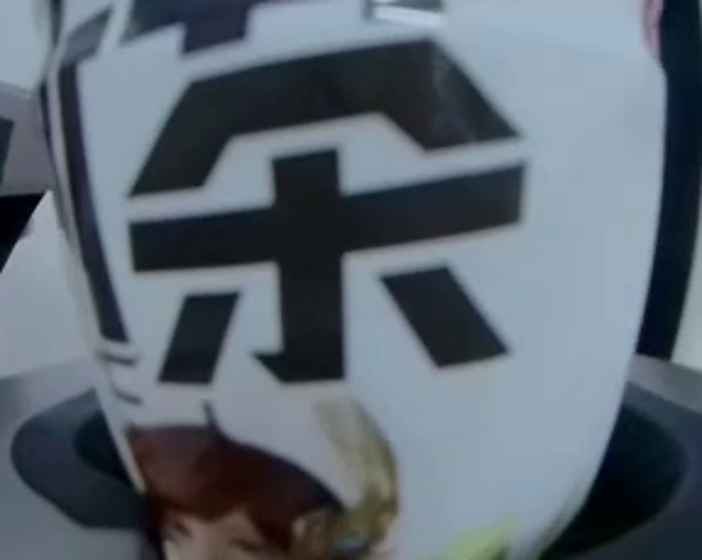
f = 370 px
What's the length of the vector from the surface at (50,282) to the surface at (20,292)? Measure in centimetres. Just the number. 3
Measure how far the surface at (671,45) and the surface at (683,265) are from each other. Measure in centimetres. Just the number. 10
How much distance separates the camera from the surface at (50,282)? Measure in centimetres. Just the number. 28
